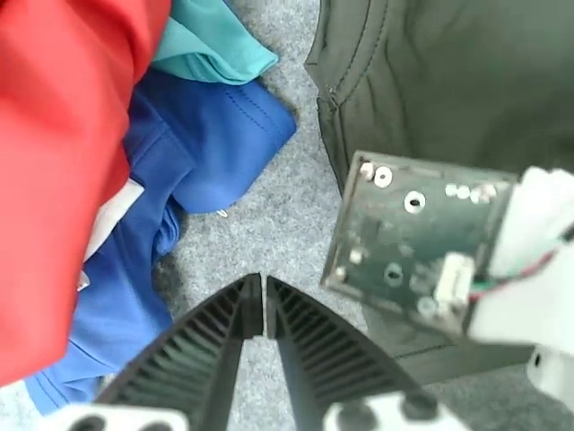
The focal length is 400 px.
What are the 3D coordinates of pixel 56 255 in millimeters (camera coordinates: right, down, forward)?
(-61, 11, 109)

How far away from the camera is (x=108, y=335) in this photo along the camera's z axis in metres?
0.20

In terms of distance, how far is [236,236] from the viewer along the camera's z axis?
0.723ft

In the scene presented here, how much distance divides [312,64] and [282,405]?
18.3 centimetres

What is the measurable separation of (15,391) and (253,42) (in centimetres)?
24.7

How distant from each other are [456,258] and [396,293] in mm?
17

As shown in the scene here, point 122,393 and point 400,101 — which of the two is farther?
point 400,101

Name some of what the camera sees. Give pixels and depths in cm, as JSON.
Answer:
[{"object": "white label", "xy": [112, 216], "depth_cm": 18.5}, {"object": "blue shirt", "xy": [211, 135], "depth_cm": 19.3}, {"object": "circuit board", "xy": [408, 243], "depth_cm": 9.8}]

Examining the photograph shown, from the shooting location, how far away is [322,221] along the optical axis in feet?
0.70

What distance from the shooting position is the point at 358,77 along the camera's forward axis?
0.670ft

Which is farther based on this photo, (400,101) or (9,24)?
(400,101)

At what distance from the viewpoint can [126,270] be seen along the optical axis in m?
0.19

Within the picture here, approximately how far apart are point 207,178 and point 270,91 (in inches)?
2.36

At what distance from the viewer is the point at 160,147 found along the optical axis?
181 mm

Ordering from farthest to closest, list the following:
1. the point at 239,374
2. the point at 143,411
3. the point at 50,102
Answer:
1. the point at 239,374
2. the point at 50,102
3. the point at 143,411

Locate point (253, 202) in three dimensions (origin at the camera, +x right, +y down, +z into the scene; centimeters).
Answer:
(-1.8, -0.7, 21.8)

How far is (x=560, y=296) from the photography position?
8.4cm

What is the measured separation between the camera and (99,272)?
19.2 centimetres
